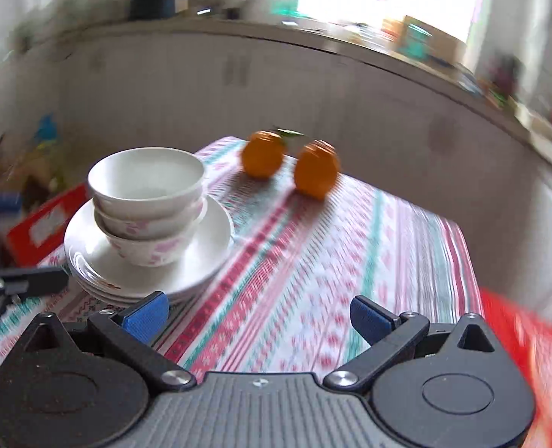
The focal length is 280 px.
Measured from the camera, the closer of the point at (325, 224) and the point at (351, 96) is the point at (325, 224).
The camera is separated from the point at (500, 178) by eighty-eight centimetres.
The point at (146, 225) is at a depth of twenty-one centimetres.
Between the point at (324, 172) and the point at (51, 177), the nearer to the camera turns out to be the point at (324, 172).
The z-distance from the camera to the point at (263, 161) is forty-six centimetres.
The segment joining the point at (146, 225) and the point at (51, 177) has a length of one hundred eighteen centimetres.
